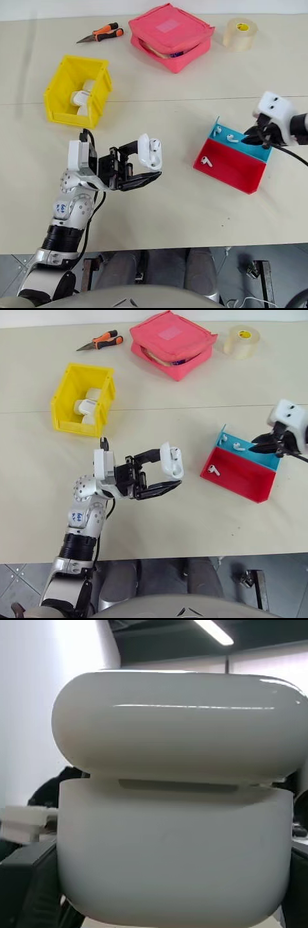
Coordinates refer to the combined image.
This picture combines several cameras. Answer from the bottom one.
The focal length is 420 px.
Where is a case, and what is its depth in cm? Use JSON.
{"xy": [175, 820], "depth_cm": 8.6}
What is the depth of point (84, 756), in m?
0.080
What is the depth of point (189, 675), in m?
0.078
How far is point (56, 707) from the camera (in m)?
0.079
